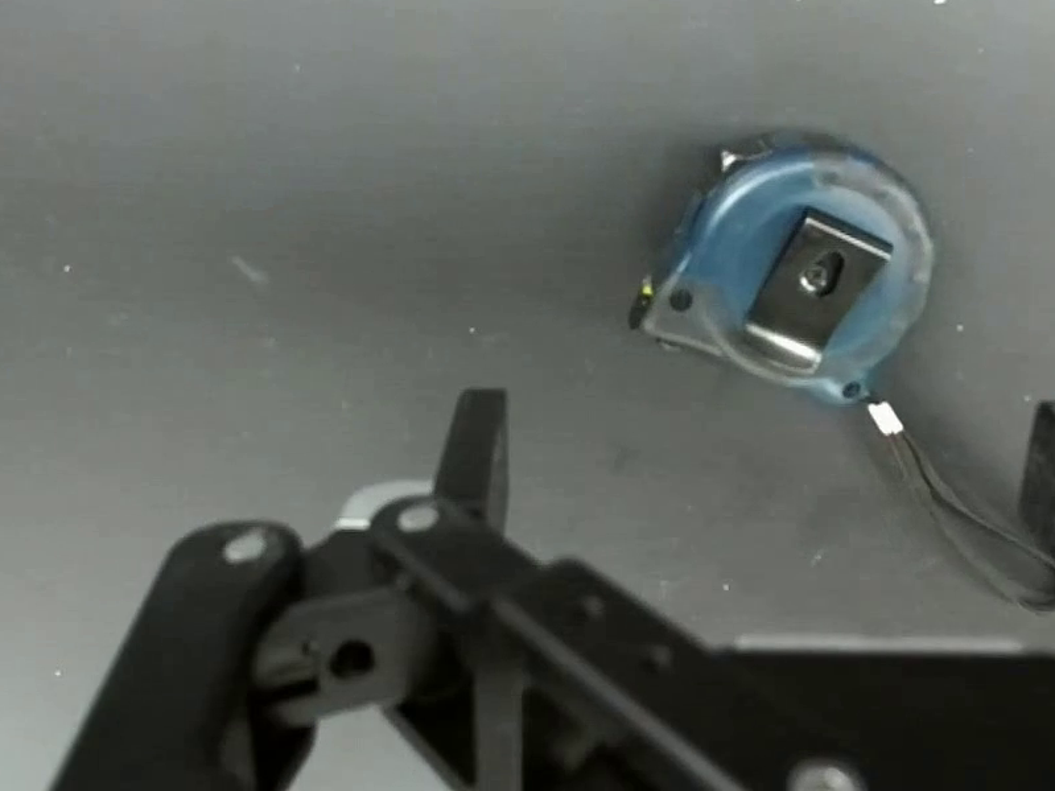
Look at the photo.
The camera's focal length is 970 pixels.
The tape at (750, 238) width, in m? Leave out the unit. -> 0.061
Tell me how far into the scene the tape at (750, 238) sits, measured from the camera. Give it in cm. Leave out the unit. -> 22.4
